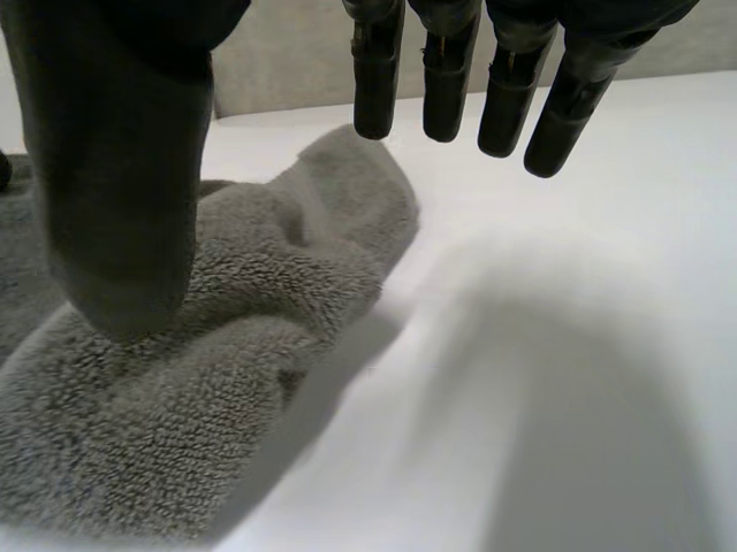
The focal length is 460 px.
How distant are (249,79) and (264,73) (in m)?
0.043

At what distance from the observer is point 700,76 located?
0.547 meters

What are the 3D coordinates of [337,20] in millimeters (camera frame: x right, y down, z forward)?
(-44, -418, 747)

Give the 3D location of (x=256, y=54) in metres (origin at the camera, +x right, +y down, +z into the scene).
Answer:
(-0.205, -0.413, 0.854)

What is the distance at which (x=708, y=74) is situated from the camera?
0.552 metres

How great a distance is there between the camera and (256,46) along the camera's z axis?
845mm

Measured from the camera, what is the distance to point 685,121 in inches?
17.51

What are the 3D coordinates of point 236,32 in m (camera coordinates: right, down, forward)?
(-0.240, -0.450, 0.845)

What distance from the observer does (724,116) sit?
1.436ft

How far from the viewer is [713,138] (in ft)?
1.328

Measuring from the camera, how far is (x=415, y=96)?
29.56 inches

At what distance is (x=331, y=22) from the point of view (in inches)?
29.74

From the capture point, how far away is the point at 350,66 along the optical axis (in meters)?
0.780
